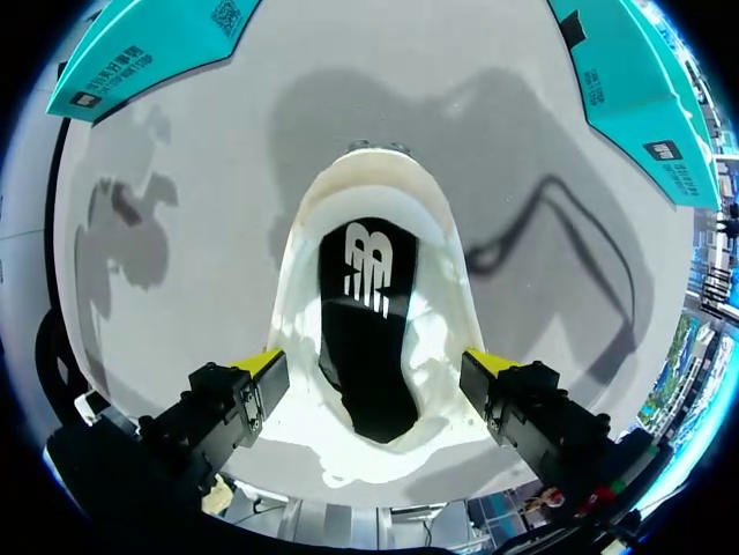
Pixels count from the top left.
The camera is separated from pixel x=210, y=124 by 0.17 m.
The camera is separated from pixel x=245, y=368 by 0.08 m.
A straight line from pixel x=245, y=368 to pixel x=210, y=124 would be 0.22 m long.
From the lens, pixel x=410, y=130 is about 0.17 m away.
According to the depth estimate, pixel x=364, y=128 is 0.17 m from the camera.
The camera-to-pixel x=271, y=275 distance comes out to 0.19 m.
